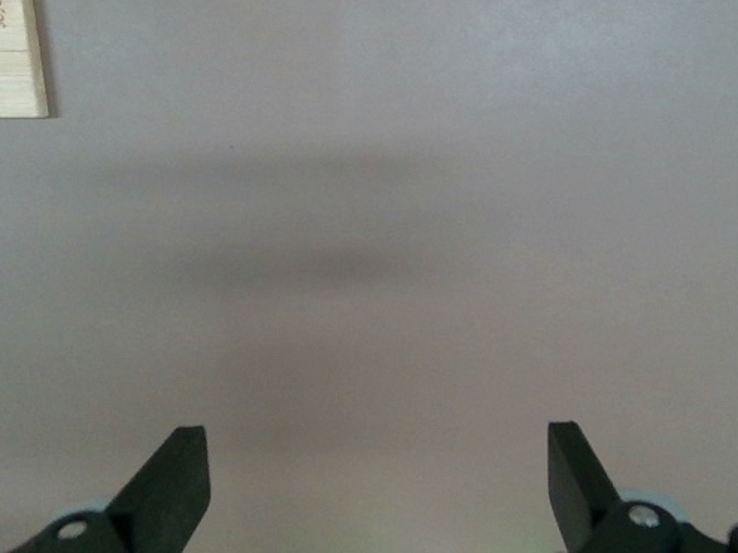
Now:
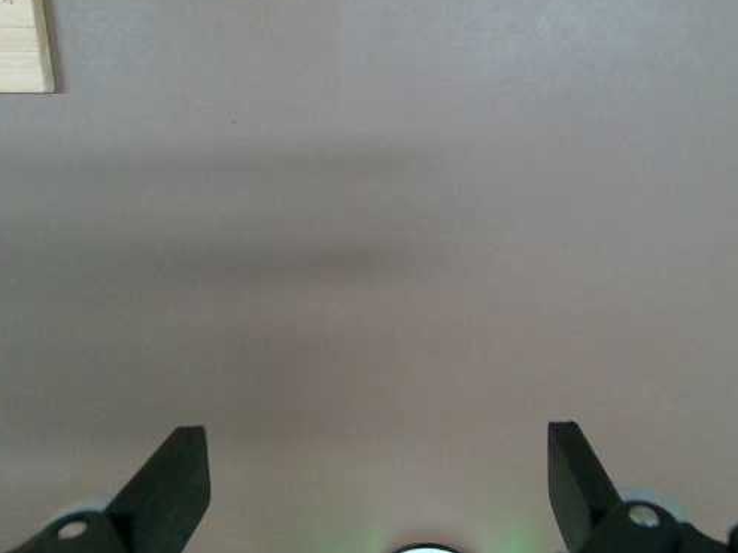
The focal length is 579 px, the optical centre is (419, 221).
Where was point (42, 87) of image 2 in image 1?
[36, 111]
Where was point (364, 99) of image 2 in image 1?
[365, 123]
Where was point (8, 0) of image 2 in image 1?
[1, 24]
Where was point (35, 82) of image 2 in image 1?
[28, 107]
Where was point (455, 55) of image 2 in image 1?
[459, 78]
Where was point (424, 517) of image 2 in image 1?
[428, 551]
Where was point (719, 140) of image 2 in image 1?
[732, 165]
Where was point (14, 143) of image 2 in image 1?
[7, 169]
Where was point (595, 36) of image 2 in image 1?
[604, 58]
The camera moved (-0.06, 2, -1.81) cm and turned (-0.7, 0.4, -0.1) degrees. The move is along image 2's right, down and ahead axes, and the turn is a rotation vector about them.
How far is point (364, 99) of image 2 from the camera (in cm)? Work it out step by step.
Same point in image 1: (365, 123)
Lens distortion: small
Without the rotation = (365, 123) rotated by (0.7, -0.4, 0.1) degrees = (361, 116)
Parallax in y = 116 - 99 = 17 px
Pixels from centre = 116 - 221 = -105 px
Depth = (focal length × move down - pixels from centre × move ahead) / parallax = (579 × 2 - (-105) × (-1.81)) / 17 = (1158 - 190.05) / 17 = 967.95 / 17 = 56.9 cm
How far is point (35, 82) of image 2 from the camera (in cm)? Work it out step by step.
Same point in image 1: (28, 107)
Lens distortion: small
Without the rotation = (28, 107) rotated by (0.7, -0.4, 0.1) degrees = (21, 98)
Parallax in y = 98 - 82 = 16 px
Pixels from centre = 98 - 221 = -123 px
Depth = (focal length × move down - pixels from centre × move ahead) / parallax = (579 × 2 - (-123) × (-1.81)) / 16 = (1158 - 222.63) / 16 = 935.37 / 16 = 58.5 cm
